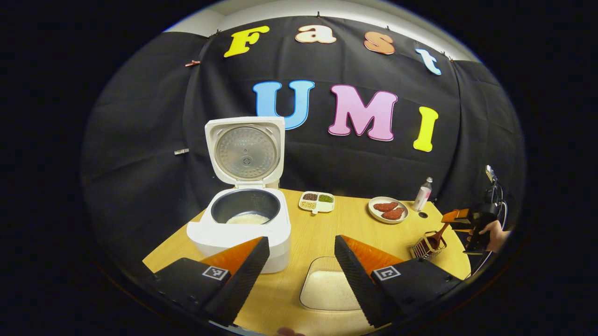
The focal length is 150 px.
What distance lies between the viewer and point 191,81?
2.031 ft

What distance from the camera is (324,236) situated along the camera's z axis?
460mm

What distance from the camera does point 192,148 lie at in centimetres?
78.9

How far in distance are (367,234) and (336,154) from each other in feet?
1.558

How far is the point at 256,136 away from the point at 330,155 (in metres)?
0.467

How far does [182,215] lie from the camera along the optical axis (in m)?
0.745

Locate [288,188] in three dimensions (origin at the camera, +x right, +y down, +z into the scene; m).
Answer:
(-0.060, 0.118, 0.867)

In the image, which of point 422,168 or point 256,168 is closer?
point 256,168

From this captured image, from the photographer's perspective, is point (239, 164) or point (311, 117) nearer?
point (239, 164)

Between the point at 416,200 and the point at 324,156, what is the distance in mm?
562

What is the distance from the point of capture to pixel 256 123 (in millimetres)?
373

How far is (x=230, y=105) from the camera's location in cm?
74.1

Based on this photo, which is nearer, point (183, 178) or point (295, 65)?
point (295, 65)

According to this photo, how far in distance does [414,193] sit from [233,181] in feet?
3.326

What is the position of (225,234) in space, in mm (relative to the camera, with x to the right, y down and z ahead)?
(-138, 135, 234)

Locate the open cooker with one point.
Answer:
[241,224]

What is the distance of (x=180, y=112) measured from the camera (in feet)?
2.137

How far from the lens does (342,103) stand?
2.185 feet
